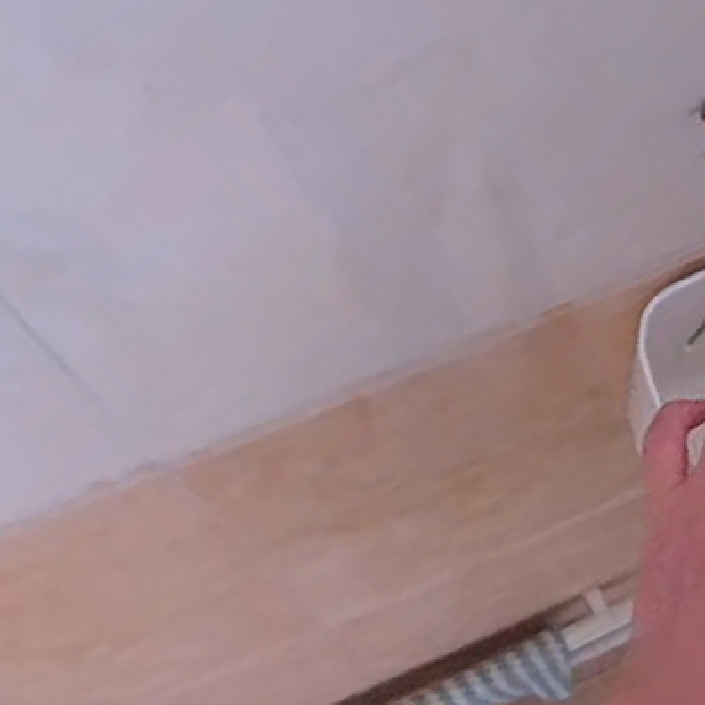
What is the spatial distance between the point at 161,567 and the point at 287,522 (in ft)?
0.194

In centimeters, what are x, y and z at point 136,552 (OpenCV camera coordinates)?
(-9.1, 8.6, 45.2)

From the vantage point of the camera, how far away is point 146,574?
0.474 m

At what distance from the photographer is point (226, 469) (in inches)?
16.18

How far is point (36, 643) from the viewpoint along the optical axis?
0.493 meters

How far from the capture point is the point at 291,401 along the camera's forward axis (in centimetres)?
39.1

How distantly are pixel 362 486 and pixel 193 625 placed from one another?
0.135m

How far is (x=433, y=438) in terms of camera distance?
0.458m

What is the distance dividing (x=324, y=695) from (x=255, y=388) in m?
0.497

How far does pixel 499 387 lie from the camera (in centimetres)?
43.3

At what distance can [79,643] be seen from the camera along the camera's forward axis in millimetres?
514

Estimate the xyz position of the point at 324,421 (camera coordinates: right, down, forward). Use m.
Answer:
(-0.010, 0.028, 0.409)

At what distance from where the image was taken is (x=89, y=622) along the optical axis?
496mm

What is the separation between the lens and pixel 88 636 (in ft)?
1.676

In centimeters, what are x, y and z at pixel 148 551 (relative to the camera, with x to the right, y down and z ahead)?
(-8.7, 8.7, 45.8)
